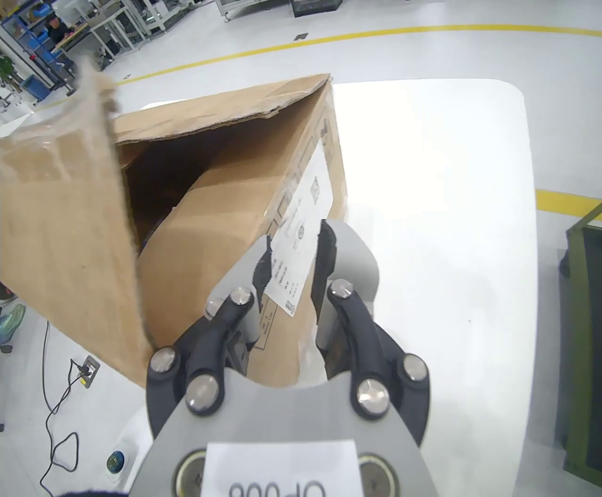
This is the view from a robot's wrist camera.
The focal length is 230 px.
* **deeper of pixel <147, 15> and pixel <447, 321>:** pixel <147, 15>
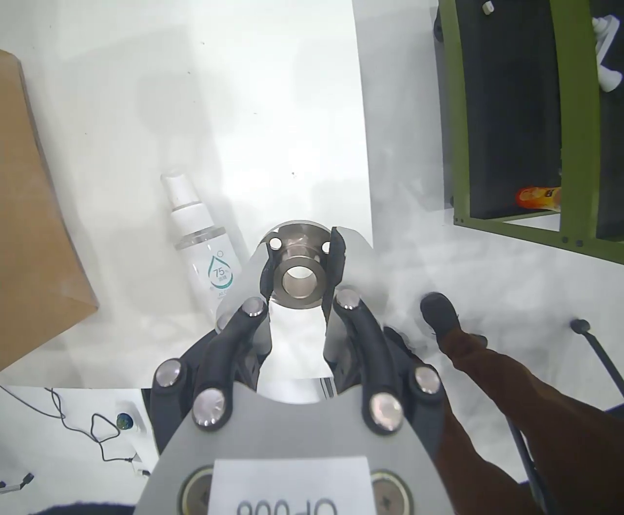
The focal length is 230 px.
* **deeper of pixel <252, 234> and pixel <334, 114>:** pixel <252, 234>
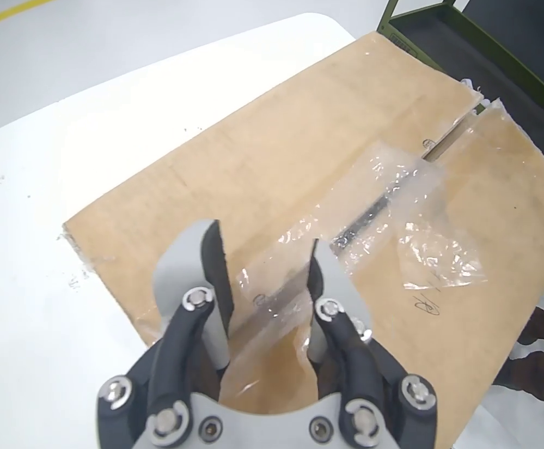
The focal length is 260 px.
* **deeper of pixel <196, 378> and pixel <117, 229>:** pixel <117, 229>
